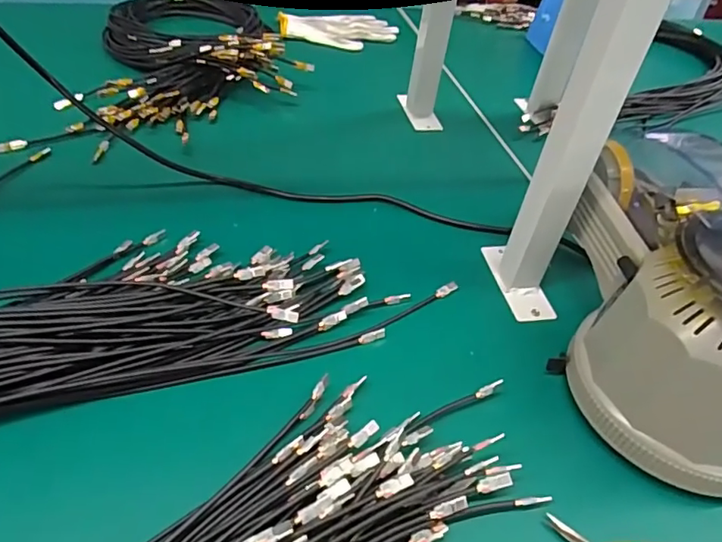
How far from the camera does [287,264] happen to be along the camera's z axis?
47.6 cm

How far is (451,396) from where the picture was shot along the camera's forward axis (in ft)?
1.33

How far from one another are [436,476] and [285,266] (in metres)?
0.22

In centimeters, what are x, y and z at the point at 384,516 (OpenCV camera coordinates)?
(1.4, 14.7, 32.3)

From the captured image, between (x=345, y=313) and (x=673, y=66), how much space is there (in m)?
0.97

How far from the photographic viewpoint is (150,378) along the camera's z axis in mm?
405

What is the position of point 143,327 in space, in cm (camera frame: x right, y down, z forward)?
(-16.4, 4.3, 40.9)

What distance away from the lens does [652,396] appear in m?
0.37

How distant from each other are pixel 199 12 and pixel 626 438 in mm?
911

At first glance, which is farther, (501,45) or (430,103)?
(501,45)

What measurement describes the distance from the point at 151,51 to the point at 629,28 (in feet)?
2.11

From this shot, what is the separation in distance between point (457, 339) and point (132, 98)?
19.72 inches

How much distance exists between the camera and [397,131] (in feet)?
2.36

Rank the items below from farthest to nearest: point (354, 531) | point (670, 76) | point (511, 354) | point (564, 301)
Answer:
point (670, 76)
point (564, 301)
point (511, 354)
point (354, 531)

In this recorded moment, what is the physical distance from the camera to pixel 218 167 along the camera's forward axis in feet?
2.00

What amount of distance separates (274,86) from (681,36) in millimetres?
867

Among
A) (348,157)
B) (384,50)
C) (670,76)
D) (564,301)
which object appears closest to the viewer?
(564,301)

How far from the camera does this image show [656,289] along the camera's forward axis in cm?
35.4

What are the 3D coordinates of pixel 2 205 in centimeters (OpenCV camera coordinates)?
(-34.6, -6.3, 52.5)

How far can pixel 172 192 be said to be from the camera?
574 millimetres

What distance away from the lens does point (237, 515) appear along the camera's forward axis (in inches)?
12.42

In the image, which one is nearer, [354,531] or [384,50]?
[354,531]

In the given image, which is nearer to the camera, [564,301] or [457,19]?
[564,301]
